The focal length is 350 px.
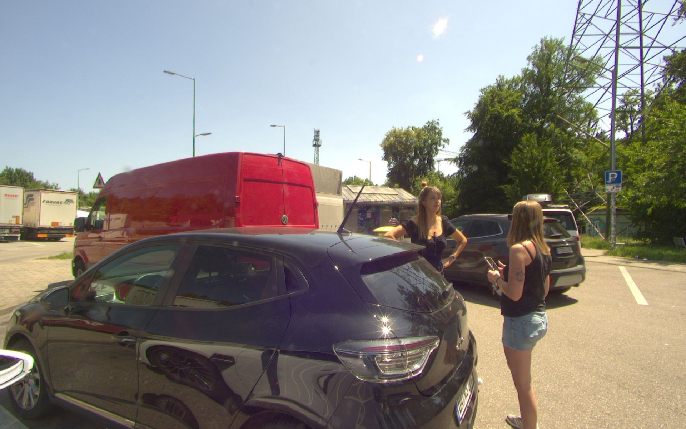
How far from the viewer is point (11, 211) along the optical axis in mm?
24972

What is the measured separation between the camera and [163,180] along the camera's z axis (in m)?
6.09

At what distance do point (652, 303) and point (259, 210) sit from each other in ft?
23.9

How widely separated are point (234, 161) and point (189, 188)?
1065 mm

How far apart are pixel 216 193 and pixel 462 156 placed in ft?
172

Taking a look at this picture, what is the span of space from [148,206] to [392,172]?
5976cm

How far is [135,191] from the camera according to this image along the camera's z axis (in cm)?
668

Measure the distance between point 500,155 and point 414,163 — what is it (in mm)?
18851

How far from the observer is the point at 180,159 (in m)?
5.82

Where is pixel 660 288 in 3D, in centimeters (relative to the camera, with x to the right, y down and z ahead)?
(728, 149, 806)

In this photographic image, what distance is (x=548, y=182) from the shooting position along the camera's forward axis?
30.9 m

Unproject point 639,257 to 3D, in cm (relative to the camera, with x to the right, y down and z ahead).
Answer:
(1181, 140, 1400)

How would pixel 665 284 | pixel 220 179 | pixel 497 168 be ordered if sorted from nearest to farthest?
1. pixel 220 179
2. pixel 665 284
3. pixel 497 168

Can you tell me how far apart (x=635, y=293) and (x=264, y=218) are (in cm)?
790

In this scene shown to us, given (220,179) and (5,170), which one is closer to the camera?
(220,179)

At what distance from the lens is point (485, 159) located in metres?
49.2

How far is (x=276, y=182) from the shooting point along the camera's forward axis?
215 inches

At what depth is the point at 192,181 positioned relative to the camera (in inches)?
218

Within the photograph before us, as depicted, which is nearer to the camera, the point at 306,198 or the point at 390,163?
the point at 306,198

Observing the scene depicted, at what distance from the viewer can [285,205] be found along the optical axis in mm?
5548

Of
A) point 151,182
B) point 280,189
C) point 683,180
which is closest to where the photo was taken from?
point 280,189

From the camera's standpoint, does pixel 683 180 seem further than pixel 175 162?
Yes

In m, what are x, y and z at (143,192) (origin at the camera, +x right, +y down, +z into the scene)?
(-3.68, -0.51, 6.47)
